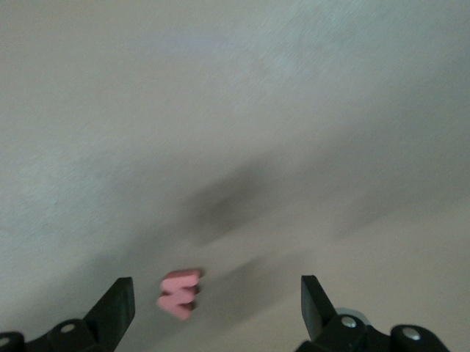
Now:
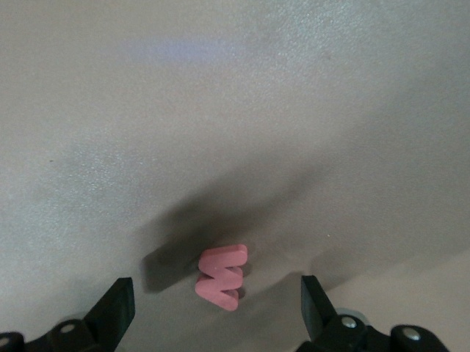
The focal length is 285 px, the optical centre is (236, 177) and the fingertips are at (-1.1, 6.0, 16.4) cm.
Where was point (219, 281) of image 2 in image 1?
[176, 297]
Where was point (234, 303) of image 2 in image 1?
[186, 313]
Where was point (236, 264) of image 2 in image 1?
[188, 285]
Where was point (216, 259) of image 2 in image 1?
[174, 281]
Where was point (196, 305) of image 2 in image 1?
[156, 315]
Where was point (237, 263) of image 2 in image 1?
[190, 284]
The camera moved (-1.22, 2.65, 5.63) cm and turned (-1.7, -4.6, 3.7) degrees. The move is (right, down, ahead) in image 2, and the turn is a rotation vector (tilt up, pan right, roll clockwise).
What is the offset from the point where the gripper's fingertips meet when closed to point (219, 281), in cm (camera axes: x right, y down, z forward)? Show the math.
Same point in image 1: (176, 297)
Lens distortion: small
With the camera's turn undone = (176, 297) rotated by (1.7, 4.6, -3.7) degrees = (207, 289)
Disparity in x = 207 - 219 = -12 px
Pixels from centre = 207 - 236 = -29 px
Depth = (focal length * move right - pixels from centre * move ahead) / disparity = (285 * (-1.22) - (-29) * 5.63) / (-12) = (-347.7 - (-163.27)) / (-12) = -184.43 / (-12) = 15.4 cm
Right of the camera = (x - centre x) * depth / focal length = (219 - 236) * 15.4 / 285 = -0.9 cm
Down from the camera = (y - centre y) * depth / focal length = (281 - 177) * 15.4 / 285 = 5.6 cm
Offset = (right, down, depth) - fingertips = (-0.9, 5.6, 15.4) - (-1.1, 6.0, 16.4) = (0.2, -0.4, -1.0) cm
If I closed now, would that point be between the fingertips? yes
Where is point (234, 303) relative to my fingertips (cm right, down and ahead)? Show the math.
Same point in image 1: (186, 313)
Lens distortion: small
With the camera's turn undone = (186, 313) rotated by (1.7, 4.6, -3.7) degrees = (218, 304)
Disparity in x = 218 - 234 = -16 px
Pixels from centre = 218 - 236 = -18 px
Depth = (focal length * move right - pixels from centre * move ahead) / disparity = (285 * (-1.22) - (-18) * 5.63) / (-16) = (-347.7 - (-101.34)) / (-16) = -246.36 / (-16) = 15.4 cm
Right of the camera = (x - centre x) * depth / focal length = (234 - 236) * 15.4 / 285 = -0.1 cm
Down from the camera = (y - centre y) * depth / focal length = (303 - 177) * 15.4 / 285 = 6.8 cm
Offset = (right, down, depth) - fingertips = (-0.1, 6.8, 15.4) - (-1.1, 6.0, 16.4) = (1.0, 0.8, -1.0) cm
If I closed now, would that point be between the fingertips? yes
